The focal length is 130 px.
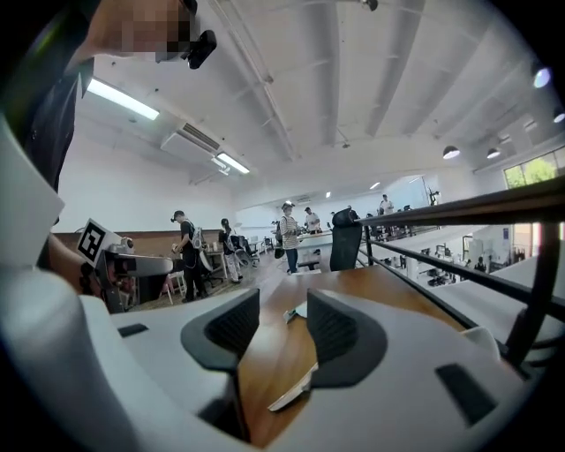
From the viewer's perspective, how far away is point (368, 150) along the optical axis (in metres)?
3.42

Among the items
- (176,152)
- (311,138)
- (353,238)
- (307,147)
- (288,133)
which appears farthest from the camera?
(307,147)

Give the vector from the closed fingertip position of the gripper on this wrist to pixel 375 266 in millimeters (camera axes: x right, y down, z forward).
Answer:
(576, 215, 581)

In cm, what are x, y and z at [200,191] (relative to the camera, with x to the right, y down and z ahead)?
(-245.9, -93.9, 360.1)

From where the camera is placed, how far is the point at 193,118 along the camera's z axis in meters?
1.88

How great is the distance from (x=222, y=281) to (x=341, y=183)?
4.33 m

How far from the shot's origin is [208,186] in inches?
154.67

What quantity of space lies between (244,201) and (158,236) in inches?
119.79

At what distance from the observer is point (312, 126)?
295.6 centimetres

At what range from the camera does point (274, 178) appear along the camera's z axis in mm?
4402

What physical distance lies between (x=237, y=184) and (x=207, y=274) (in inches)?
132.70

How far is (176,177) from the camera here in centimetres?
284.4

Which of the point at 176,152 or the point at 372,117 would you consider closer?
the point at 176,152

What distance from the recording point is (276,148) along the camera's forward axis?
359.4 centimetres

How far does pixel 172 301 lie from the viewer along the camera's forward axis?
74.13 inches

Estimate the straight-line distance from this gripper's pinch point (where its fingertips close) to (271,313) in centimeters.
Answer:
43.1

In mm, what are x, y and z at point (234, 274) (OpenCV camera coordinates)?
(-1148, 1276, 2970)

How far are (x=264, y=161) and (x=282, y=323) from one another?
442.5cm

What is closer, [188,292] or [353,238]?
[353,238]

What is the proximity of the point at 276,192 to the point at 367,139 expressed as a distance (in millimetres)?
3432

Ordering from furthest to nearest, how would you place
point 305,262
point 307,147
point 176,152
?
point 307,147
point 176,152
point 305,262

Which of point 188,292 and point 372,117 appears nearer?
point 188,292

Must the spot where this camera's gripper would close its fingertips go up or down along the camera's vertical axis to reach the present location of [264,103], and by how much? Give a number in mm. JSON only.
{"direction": "up", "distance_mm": 2254}

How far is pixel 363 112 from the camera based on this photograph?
8.130ft

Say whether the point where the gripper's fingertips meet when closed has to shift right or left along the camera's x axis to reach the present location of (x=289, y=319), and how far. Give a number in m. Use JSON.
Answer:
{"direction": "right", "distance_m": 0.031}

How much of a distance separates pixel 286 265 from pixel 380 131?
511.5 centimetres

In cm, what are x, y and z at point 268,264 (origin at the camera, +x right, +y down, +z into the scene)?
(-44.3, 141.5, 430.0)
